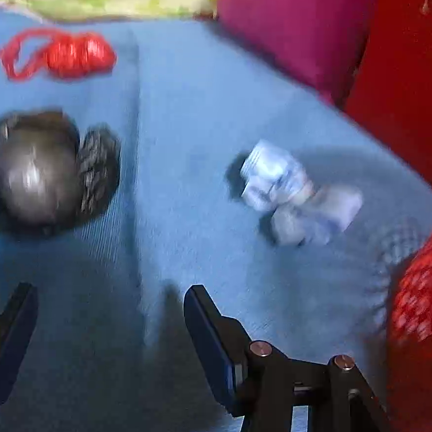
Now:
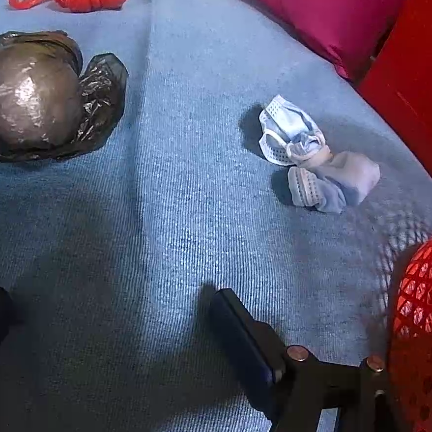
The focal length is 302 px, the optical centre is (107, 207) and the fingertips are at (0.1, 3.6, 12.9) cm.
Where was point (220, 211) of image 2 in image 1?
[211, 260]
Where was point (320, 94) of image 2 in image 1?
[303, 127]
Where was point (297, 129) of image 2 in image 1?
[279, 171]
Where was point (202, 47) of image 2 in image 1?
[188, 102]
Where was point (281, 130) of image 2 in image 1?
[265, 174]
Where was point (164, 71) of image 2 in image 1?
[154, 132]
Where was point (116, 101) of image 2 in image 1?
[112, 173]
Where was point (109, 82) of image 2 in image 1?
[105, 156]
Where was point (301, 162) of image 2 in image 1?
[284, 204]
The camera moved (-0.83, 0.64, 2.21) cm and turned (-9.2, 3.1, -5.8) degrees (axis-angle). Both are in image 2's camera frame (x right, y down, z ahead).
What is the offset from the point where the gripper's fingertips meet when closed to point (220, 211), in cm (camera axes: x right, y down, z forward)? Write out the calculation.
In image 1: (211, 260)
Lens distortion: small
Without the rotation = (211, 260) rotated by (9.2, -3.1, 5.8) degrees = (188, 220)
Parallax in x = 188 − 220 = -32 px
Pixels from centre = 188 − 107 = 81 px
Depth = (focal length × move right − pixels from centre × move ahead) ÷ parallax = (302 × (-0.83) − 81 × 2.21) ÷ (-32) = (-250.66 − 179.01) ÷ (-32) = -429.67 ÷ (-32) = 13.4 cm
Right of the camera ≈ 5.3 cm
Down from the camera ≈ 0.2 cm
From the fingertips = (right, down, depth) − fingertips = (5.3, 0.2, 13.4) − (0.1, 3.6, 12.9) = (5.2, -3.4, 0.5) cm
Between the fingers? no
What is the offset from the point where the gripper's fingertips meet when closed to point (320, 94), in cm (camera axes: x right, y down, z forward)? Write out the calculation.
In image 1: (303, 127)
Lens distortion: too large to triangulate
Estimated depth ≈ 19.9 cm
Right of the camera ≈ 18.3 cm
Down from the camera ≈ -9.7 cm
From the fingertips = (right, down, depth) − fingertips = (18.3, -9.7, 19.9) − (0.1, 3.6, 12.9) = (18.2, -13.3, 7.0) cm
Between the fingers? no
